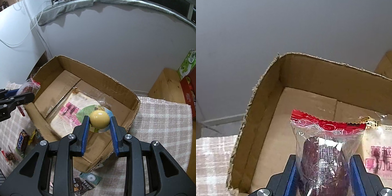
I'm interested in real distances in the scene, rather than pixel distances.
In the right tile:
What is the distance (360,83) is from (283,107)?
4.17 inches

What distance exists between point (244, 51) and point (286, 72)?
0.433 meters

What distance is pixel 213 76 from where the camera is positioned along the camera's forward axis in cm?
66.5

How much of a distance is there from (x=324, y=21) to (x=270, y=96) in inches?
18.03

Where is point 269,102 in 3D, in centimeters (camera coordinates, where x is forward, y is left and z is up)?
(21.6, 3.0, -0.6)

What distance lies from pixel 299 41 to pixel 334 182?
1.946 feet

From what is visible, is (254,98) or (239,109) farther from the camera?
(239,109)

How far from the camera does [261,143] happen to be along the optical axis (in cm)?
20.1

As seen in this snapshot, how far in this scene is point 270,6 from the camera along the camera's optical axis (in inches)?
19.04

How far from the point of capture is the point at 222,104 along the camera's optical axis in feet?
2.688

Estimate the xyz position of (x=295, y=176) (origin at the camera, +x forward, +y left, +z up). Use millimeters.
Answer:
(96, 0, -45)

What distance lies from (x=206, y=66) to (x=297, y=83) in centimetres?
51.2

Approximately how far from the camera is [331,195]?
0.088 metres

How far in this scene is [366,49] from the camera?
2.366 ft

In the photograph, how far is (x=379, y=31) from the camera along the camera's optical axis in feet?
2.095

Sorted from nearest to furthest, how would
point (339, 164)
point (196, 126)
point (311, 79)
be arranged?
1. point (339, 164)
2. point (311, 79)
3. point (196, 126)

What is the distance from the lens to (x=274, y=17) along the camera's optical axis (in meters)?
0.521

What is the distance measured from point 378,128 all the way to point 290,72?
0.132 m

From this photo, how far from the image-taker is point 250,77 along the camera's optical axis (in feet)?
2.380

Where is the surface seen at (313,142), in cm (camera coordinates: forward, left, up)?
(11.0, -1.2, -2.8)

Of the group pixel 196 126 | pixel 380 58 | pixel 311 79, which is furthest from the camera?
pixel 196 126

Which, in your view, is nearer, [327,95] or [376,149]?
[376,149]

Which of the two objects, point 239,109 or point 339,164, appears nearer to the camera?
point 339,164
